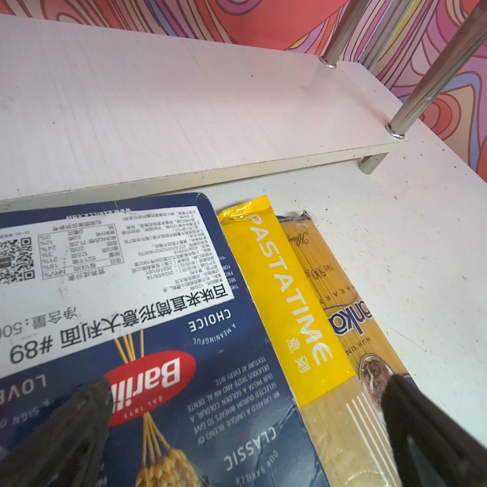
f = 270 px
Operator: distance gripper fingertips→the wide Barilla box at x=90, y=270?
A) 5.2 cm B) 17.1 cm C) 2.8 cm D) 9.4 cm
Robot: D
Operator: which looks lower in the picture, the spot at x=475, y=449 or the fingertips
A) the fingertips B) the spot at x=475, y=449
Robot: B
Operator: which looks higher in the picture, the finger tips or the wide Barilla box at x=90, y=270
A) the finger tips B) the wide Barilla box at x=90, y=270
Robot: B
